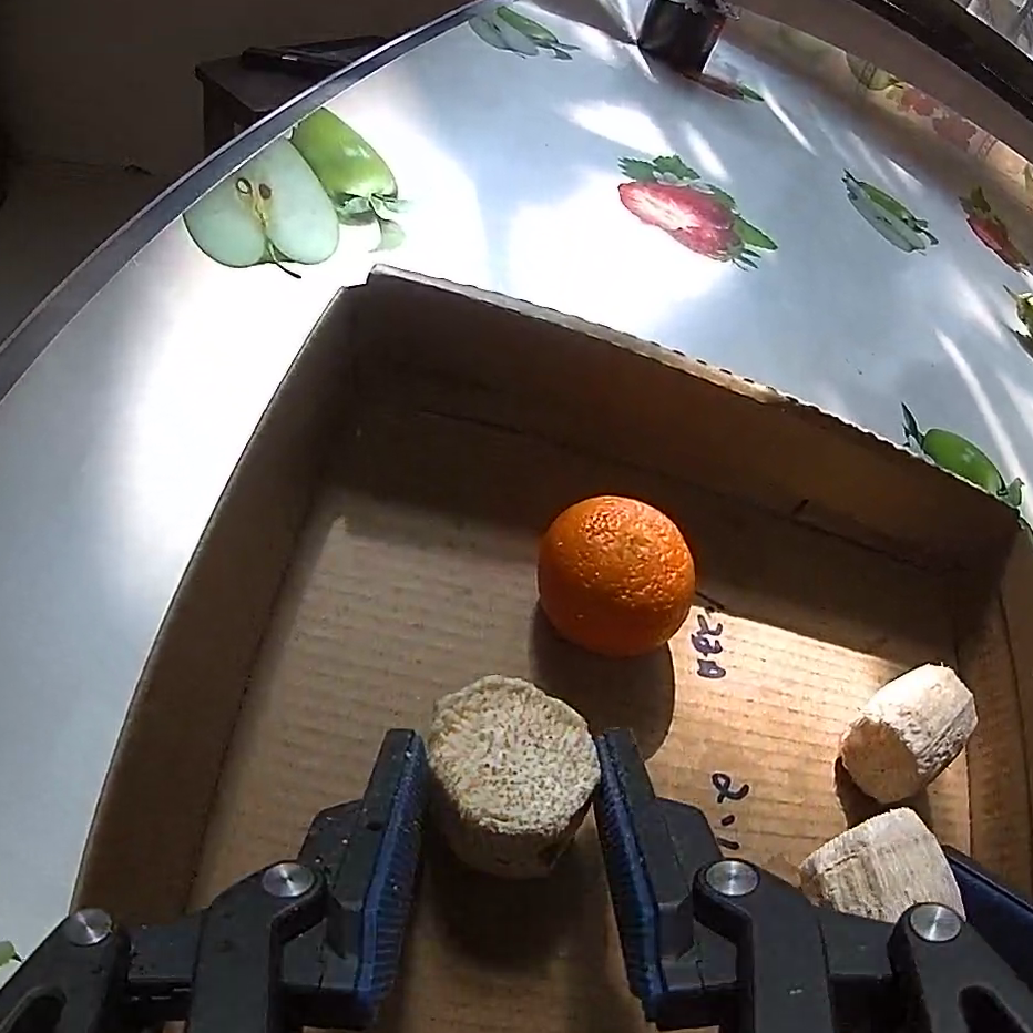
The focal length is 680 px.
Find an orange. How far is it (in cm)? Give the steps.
Position in the image: (616, 574)
Edge pixels: (616, 495), (616, 658)
Size in the image = 658 - 495 = 163 px
Real size ≈ 3.4 cm
Distance = focal length · real size / size in the image = 680 · 3.4 / 163 = 14.2 cm
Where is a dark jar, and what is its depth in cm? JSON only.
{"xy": [686, 12], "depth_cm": 34.9}
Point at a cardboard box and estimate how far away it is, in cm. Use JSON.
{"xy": [248, 478], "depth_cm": 11.7}
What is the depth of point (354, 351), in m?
0.151
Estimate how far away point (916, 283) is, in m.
0.303
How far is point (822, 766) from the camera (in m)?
0.149
